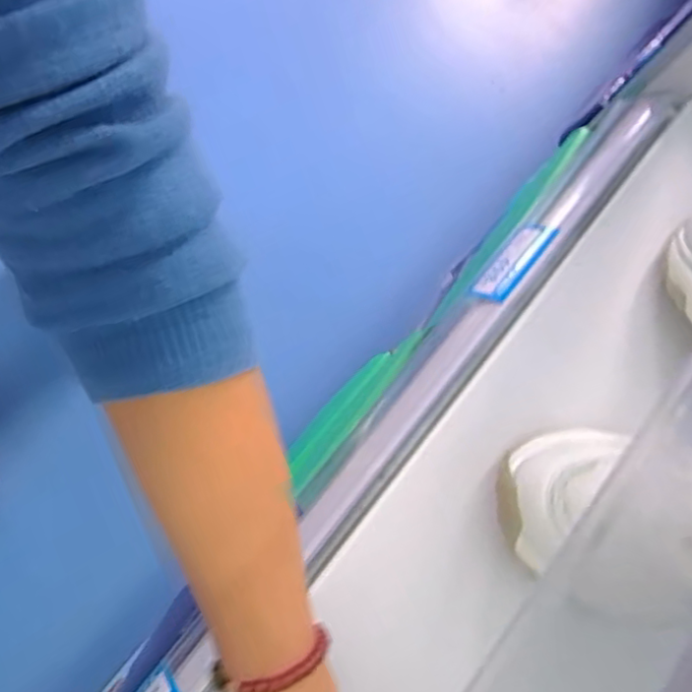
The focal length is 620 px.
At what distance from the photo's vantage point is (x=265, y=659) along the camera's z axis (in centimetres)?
26.2

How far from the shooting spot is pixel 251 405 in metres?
0.246

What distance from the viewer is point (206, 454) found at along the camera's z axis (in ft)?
0.811

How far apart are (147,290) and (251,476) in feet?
0.297

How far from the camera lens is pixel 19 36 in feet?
0.467

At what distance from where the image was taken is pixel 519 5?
1.284 metres

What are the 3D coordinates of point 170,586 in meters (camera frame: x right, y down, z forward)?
(-0.267, 0.355, 0.948)

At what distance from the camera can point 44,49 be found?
146 millimetres

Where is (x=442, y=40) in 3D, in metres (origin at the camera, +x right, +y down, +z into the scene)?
(0.204, -0.663, 1.329)

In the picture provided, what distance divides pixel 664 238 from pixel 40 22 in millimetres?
435

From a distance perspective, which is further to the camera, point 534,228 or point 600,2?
point 600,2

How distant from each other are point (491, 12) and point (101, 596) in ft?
4.329

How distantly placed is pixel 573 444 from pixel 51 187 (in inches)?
12.87

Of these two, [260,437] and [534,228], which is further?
[534,228]

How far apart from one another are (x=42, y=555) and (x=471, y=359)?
800 millimetres

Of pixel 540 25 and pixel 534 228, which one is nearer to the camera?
pixel 534 228

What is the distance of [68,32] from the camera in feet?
0.488

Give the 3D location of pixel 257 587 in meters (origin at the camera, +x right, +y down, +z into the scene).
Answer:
(-0.037, 0.094, 0.256)

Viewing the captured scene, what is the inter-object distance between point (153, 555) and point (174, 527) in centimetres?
78.5

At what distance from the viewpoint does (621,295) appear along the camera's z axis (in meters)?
0.469

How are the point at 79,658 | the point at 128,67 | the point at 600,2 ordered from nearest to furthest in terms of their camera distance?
the point at 128,67 → the point at 79,658 → the point at 600,2

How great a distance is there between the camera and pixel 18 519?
0.936 m

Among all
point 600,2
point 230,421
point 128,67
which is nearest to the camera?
point 128,67
